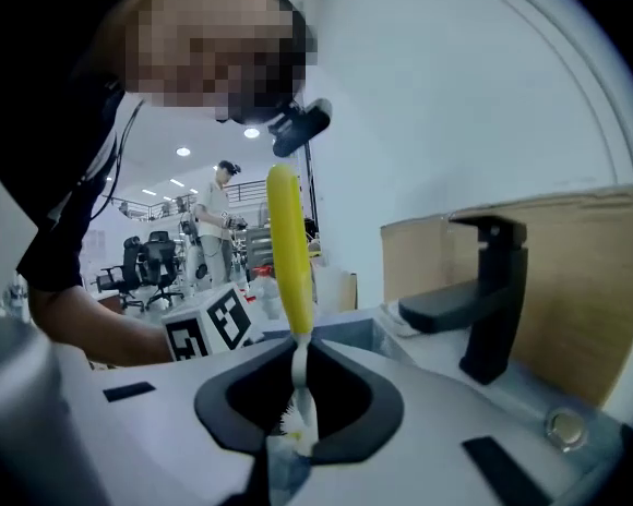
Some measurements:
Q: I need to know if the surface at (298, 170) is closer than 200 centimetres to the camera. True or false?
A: False
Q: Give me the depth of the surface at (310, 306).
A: 9.7 centimetres
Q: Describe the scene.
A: A brush stands over a dark opening in a pale surface, with a black faucet-like fixture and a cardboard panel to the right. A person in dark clothing leans in on the left beside a white block with black square markers. Behind them is a bright room with office chairs and another person standing.
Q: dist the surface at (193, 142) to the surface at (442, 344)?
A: 767.6 centimetres
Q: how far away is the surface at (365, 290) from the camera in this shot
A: 83.6 centimetres
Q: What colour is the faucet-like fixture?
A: Black.
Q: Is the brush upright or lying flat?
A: The brush is upright, with its bristles pointing down.
